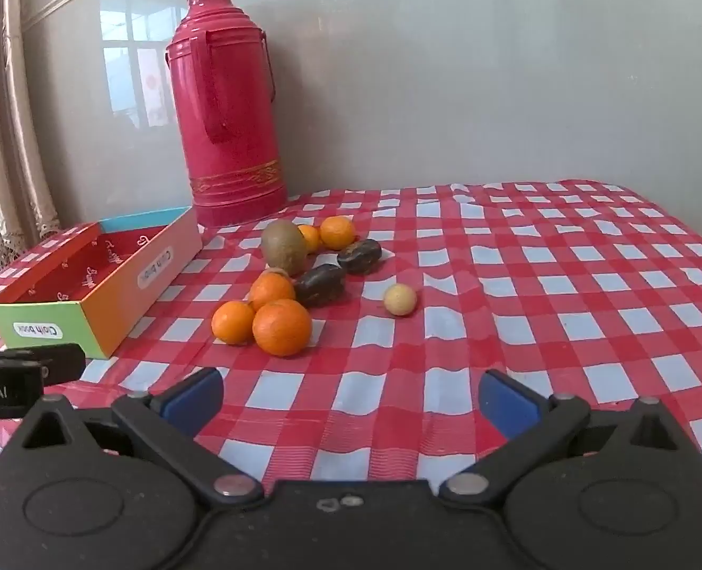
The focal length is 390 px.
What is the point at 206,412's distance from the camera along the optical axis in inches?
4.50

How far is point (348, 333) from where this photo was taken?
0.294 meters

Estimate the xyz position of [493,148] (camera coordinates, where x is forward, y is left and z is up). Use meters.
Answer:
(0.596, -0.235, 0.225)

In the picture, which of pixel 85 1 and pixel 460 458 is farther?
pixel 85 1

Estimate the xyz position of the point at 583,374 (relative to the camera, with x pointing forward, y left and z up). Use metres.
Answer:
(0.217, -0.149, -0.058)

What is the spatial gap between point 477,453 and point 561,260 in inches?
9.88

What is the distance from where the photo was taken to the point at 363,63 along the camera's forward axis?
0.562 m

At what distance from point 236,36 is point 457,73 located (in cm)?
34.2

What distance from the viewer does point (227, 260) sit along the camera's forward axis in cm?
44.4

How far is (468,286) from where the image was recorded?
1.058 feet

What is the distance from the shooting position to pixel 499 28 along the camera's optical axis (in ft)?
1.636

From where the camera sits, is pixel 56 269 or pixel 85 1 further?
pixel 85 1

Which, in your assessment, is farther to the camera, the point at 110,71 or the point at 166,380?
the point at 110,71

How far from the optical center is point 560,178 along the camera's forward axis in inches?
23.50

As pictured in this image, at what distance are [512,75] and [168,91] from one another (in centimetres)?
60.9

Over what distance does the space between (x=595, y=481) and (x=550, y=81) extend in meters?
0.664

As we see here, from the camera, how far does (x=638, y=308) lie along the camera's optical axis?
0.262m

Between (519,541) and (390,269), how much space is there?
329 mm

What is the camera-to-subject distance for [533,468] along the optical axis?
2.41 inches

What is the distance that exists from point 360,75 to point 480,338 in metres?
0.494

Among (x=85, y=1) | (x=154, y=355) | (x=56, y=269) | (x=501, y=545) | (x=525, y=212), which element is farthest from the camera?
(x=85, y=1)

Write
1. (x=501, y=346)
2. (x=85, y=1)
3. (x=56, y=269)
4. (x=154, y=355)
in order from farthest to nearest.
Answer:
1. (x=85, y=1)
2. (x=56, y=269)
3. (x=154, y=355)
4. (x=501, y=346)

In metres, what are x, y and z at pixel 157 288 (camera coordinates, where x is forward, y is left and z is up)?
(0.376, 0.201, -0.005)
